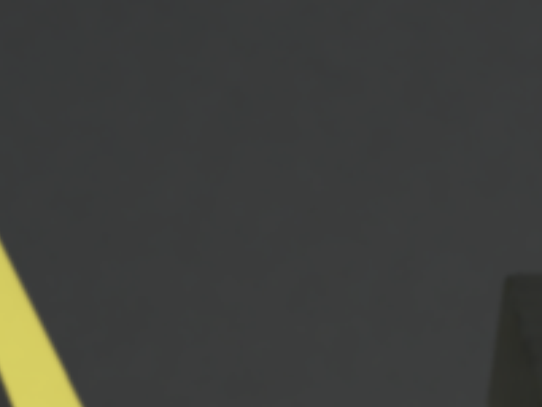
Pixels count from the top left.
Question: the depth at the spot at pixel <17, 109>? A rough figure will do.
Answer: 233 mm.

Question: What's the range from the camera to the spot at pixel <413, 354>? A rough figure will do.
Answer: 296 mm.

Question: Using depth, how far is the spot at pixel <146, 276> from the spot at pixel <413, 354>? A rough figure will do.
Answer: 98 mm.

